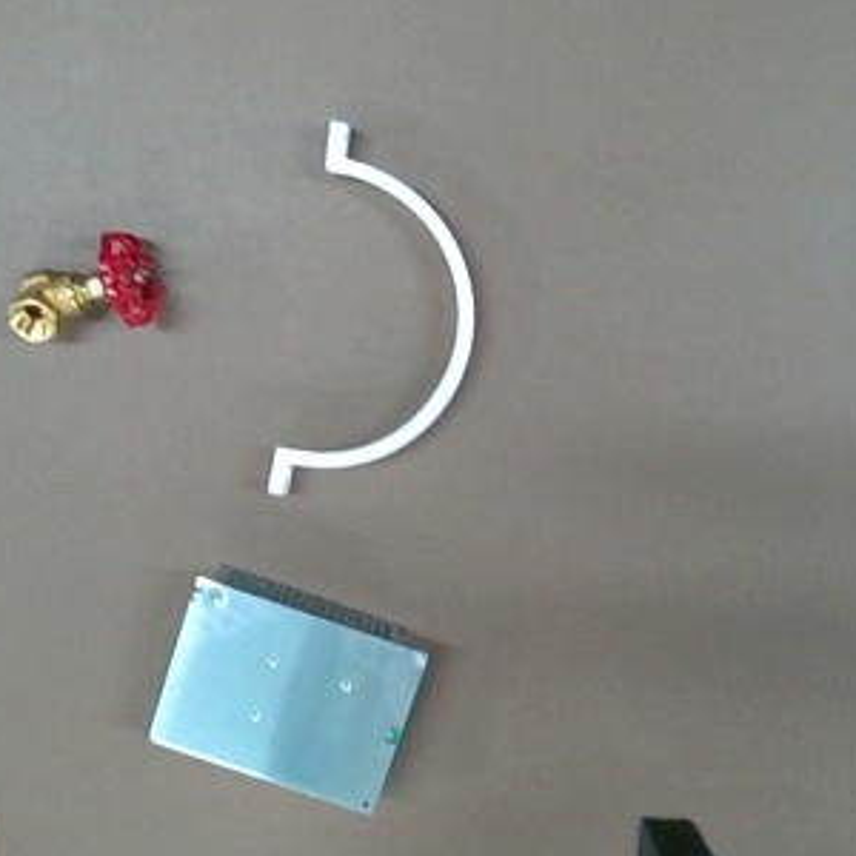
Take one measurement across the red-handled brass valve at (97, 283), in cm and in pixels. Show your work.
True span ≈ 7.2 cm
Edge pixels: (22, 295), (157, 274)
Apparent span = √((157 − 22)² + (295 − 274)²) = 137 px
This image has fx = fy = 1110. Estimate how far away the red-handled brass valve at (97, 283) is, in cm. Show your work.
Distance from the camera = focal length × true span / apparent span = 1110 × 7.2 / 137 = 58.3 cm
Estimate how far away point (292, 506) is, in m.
0.619
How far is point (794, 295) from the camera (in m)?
0.588
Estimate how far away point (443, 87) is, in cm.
58.1
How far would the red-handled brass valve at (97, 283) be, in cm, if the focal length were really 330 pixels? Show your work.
Distance from the camera = focal length × true span / apparent span = 330 × 7.2 / 137 = 17.3 cm
